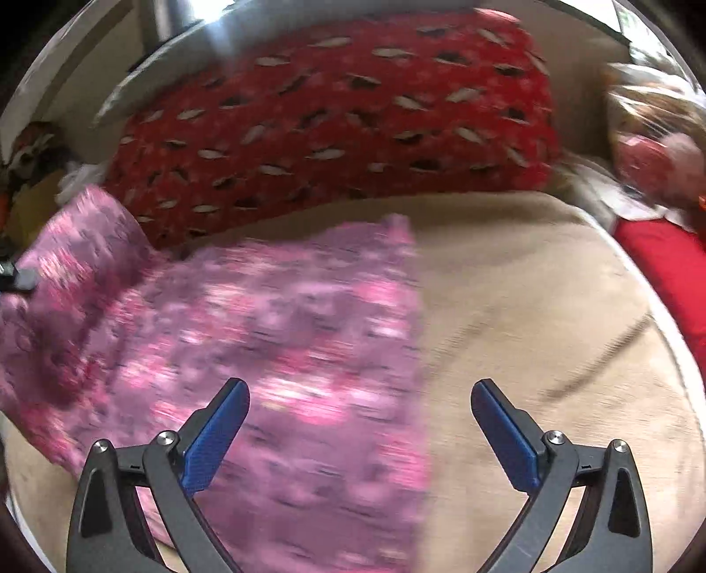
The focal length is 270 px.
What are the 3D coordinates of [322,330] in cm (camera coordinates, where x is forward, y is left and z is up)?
(18.2, 2.3, -2.0)

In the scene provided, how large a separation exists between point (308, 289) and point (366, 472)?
138 mm

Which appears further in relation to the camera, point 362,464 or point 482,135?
point 482,135

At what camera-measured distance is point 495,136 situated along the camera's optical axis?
307 millimetres

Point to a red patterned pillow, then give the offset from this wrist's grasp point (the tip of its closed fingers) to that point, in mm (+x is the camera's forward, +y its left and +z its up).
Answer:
(335,115), offset (177, 30, 289)

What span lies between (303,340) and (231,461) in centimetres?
9.3

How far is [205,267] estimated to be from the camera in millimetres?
257

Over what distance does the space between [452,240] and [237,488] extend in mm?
249

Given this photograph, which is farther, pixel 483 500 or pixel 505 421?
pixel 483 500

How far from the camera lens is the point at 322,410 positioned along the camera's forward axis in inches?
5.61

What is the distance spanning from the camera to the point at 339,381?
15.5 cm

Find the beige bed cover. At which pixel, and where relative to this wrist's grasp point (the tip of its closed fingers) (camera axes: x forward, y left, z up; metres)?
[530,309], offset (0.035, -0.122, 0.030)

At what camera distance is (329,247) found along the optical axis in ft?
0.797

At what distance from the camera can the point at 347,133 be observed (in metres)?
0.323

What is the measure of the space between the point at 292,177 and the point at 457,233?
9.98 inches

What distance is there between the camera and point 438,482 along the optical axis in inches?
4.33

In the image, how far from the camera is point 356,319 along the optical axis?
18.4 centimetres

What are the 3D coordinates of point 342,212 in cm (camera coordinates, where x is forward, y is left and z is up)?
(30.8, 1.7, 10.4)

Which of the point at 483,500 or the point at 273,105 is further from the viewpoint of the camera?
the point at 273,105
